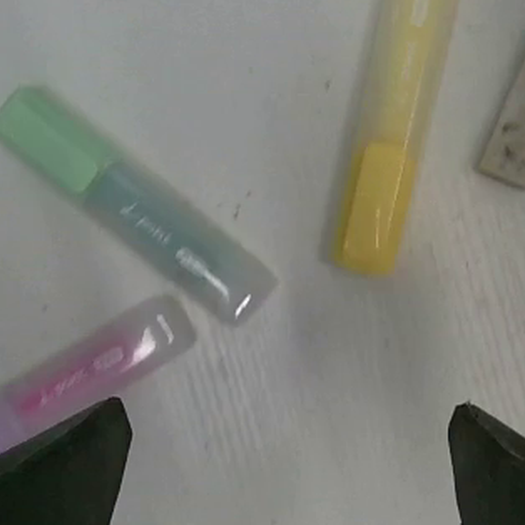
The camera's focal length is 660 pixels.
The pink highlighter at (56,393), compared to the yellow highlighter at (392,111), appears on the left side in the image.
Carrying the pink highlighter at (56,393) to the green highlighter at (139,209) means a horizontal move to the right in the frame.
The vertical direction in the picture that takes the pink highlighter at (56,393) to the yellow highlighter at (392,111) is up.
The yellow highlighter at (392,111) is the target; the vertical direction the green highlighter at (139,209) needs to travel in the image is up.
